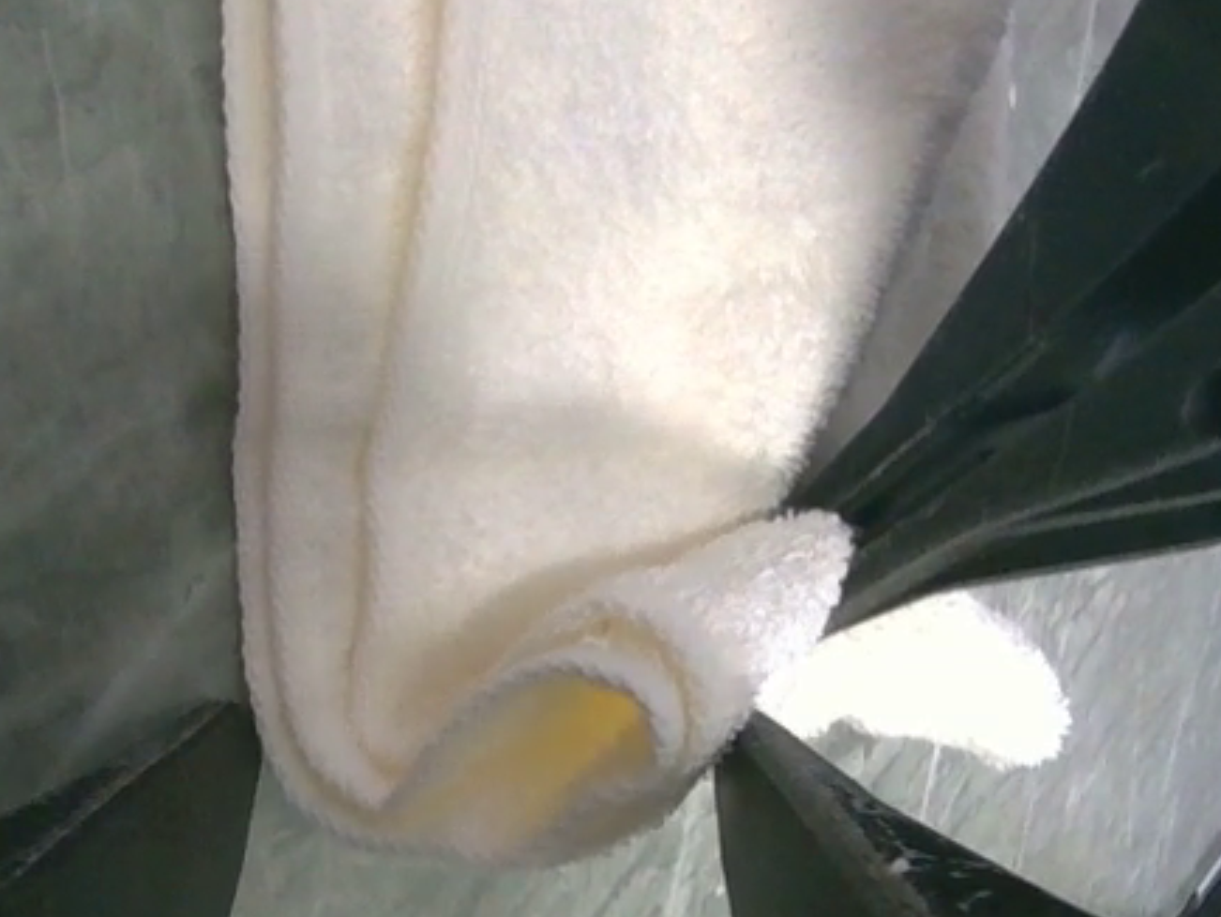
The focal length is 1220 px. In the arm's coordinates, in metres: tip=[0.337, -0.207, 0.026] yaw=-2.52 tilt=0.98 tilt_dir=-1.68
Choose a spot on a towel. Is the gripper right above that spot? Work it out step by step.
Towel: pixel (597, 108)
Spot straight below the gripper: (473, 729)
Offset right in the image ≈ 0.030 m
Offset up in the image ≈ 0.077 m
Image right, in the arm's axes = (cos(yaw), sin(yaw)) = (cos(-2.52), sin(-2.52)) = (-0.813, -0.582)
Image up, in the arm's axes = (-sin(yaw), cos(yaw)) = (0.582, -0.813)
Move = offset right × image right + offset up × image up = 0.030 × (-0.813, -0.582) + 0.077 × (0.582, -0.813) = (0.020, -0.080) m
Goal = tip + move = (0.337, -0.207) + (0.020, -0.080) = (0.357, -0.287) m
Distance to move = √(0.020² + (-0.080)²) = 0.082 m
Lined up (within 0.02 m)? 0.082 ≥ 0.02, so no
